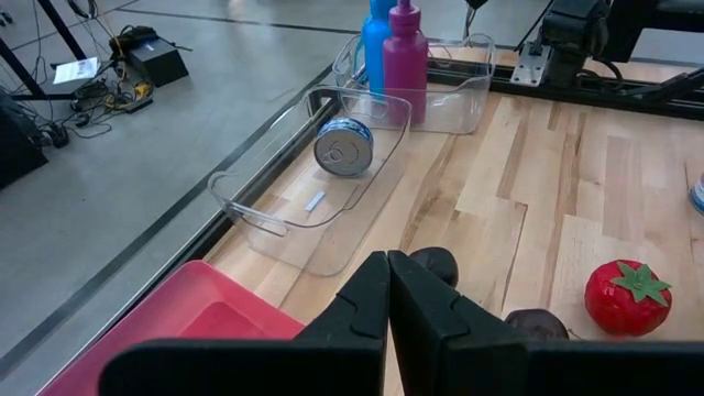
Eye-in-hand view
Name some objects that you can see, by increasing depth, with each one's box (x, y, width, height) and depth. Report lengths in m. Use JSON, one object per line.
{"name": "red plastic tomato", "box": [585, 260, 87, 77], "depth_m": 0.314}
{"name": "pink plastic bin", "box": [40, 261, 264, 135], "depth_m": 0.393}
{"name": "clear plastic bin", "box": [209, 87, 201, 189], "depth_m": 0.496}
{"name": "metal can", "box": [314, 118, 60, 59], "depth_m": 0.508}
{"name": "purple bottle", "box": [383, 0, 46, 123], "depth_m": 0.542}
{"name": "clear plastic bin", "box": [332, 34, 164, 100], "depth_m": 0.577}
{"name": "blue bottle", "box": [362, 0, 34, 94], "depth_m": 0.584}

